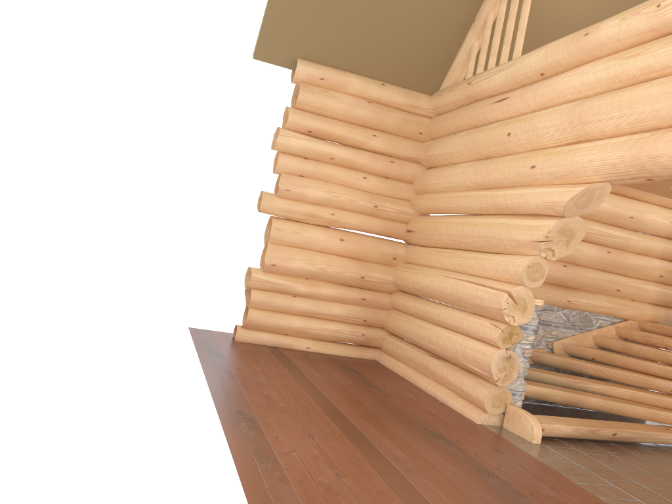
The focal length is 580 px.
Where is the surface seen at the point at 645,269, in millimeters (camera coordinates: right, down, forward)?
(4590, 258, 8633)

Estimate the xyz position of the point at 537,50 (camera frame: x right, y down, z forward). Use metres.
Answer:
(2.39, -2.39, 6.90)

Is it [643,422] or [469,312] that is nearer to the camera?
[469,312]

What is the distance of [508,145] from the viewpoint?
7.14m

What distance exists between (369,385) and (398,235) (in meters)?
2.90

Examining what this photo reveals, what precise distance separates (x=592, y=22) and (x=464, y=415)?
634cm

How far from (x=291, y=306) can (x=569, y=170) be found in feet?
15.2

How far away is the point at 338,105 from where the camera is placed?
8.92 meters

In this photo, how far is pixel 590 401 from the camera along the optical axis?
7098 mm

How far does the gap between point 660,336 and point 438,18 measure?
5.58 metres

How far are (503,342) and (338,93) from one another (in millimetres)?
4620

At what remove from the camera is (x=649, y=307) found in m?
8.71

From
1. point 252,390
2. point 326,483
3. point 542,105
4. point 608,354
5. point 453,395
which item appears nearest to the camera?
point 326,483

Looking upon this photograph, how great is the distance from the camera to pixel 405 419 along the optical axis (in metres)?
6.20

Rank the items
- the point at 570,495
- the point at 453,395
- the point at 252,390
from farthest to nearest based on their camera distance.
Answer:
1. the point at 453,395
2. the point at 252,390
3. the point at 570,495

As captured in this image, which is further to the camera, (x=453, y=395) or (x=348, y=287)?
(x=348, y=287)

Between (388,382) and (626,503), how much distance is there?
3.52 metres

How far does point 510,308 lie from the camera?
6544 mm

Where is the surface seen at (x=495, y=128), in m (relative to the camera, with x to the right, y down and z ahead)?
(2.02, -1.56, 7.37)

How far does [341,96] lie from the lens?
8.97m

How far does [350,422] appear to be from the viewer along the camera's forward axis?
5.67m

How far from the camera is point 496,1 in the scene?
8.40 meters

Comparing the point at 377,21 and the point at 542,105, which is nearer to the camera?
the point at 542,105
